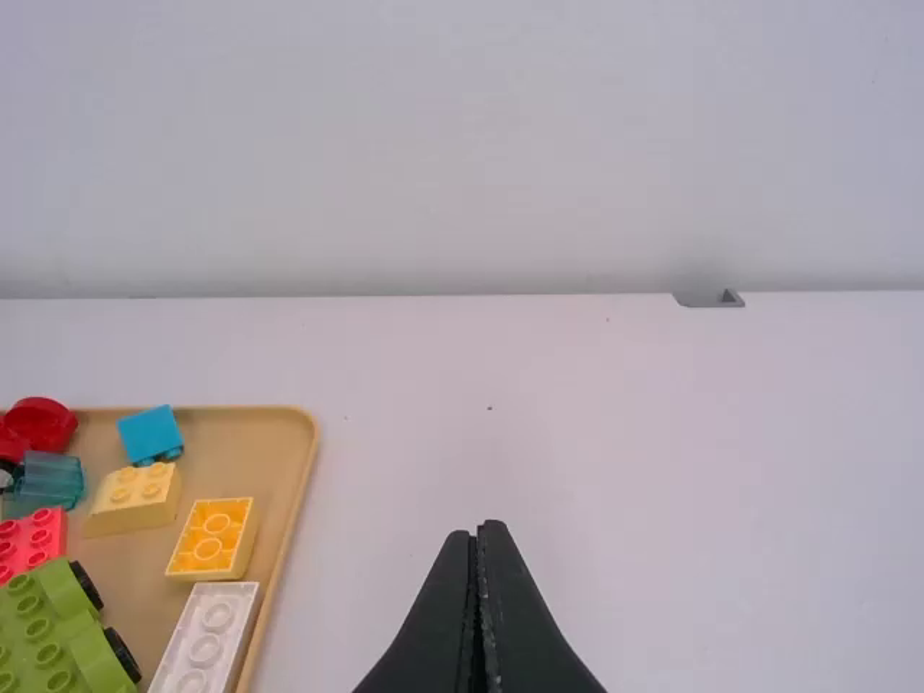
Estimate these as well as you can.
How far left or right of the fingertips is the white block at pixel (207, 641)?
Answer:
122mm to the left
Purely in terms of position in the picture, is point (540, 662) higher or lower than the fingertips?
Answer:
lower
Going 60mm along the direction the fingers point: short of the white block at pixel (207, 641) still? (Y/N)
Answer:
Y
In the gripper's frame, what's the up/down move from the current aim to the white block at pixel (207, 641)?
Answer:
158mm down
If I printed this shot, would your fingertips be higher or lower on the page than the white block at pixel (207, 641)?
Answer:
higher
